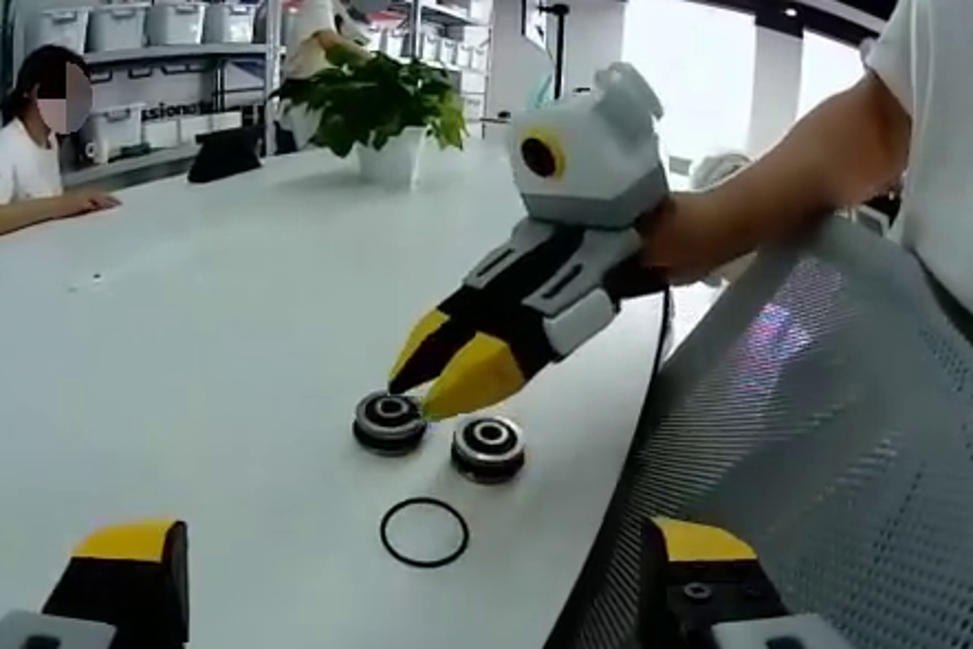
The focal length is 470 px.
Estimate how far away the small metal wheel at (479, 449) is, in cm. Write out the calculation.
Physical size ~ 4.0 cm
Edges: (452, 449), (522, 449)
Size in pixels = 522 - 452 = 70 px
Distance from the camera = focal length * physical size / size in pixels = 470 * 4.0 / 70 = 26.9 cm
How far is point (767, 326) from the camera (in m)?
0.246
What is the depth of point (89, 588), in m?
0.063
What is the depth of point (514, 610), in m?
0.179
